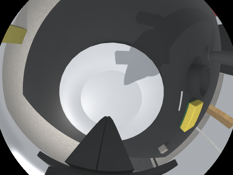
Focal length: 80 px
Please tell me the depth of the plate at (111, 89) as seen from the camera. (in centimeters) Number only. 14.3
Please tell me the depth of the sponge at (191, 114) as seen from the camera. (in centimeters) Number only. 15.2
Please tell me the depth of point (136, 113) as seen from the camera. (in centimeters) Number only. 16.0
